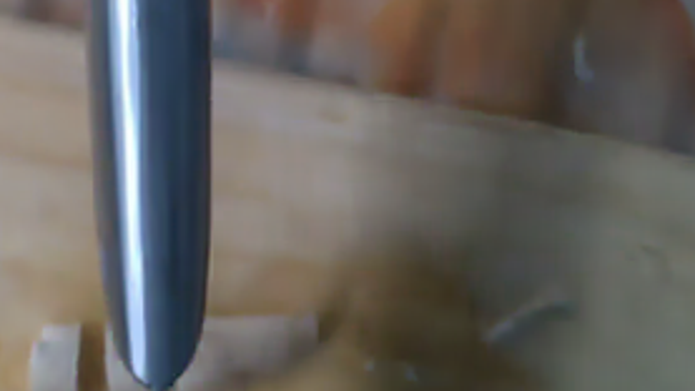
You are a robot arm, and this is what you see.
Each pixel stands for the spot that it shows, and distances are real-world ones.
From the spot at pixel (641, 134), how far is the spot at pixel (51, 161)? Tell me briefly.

~181 mm

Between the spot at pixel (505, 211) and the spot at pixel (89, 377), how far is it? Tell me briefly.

135 mm or so.

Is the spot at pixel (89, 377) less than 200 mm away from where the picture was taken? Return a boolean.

false

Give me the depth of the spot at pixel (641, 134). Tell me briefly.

365 mm.

